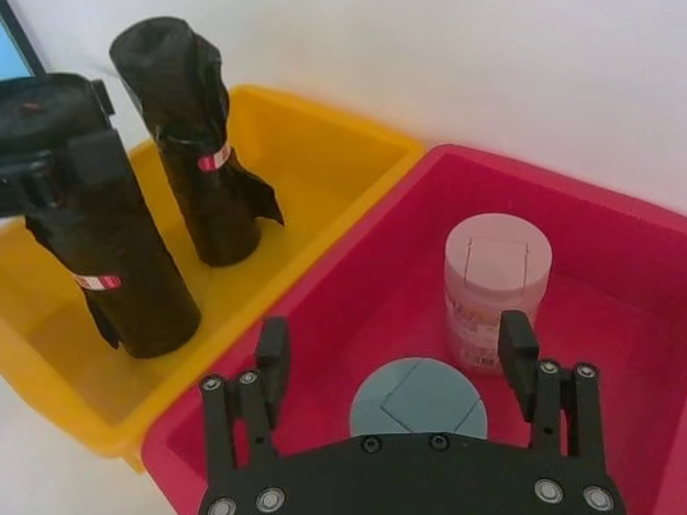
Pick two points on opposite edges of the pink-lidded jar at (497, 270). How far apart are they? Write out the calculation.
Real span ≈ 8.5 cm
Endpoints: (491, 371), (501, 213)
Apparent span = √((501 - 491)² + (371 - 213)²) = 158 px
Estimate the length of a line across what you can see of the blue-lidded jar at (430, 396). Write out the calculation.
Real span ≈ 4.6 cm
Endpoints: (355, 395), (481, 398)
Apparent span = √((481 - 355)² + (398 - 395)²) = 126 px
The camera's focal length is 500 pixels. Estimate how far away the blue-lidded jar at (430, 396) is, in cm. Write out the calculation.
Distance = focal length · real span / apparent span = 500 · 4.6 / 126 = 18.3 cm
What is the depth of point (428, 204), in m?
0.317
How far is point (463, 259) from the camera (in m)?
0.233
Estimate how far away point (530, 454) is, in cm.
10.7
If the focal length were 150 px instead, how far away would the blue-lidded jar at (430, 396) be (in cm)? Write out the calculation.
Distance = focal length · real span / apparent span = 150 · 4.6 / 126 = 5.5 cm
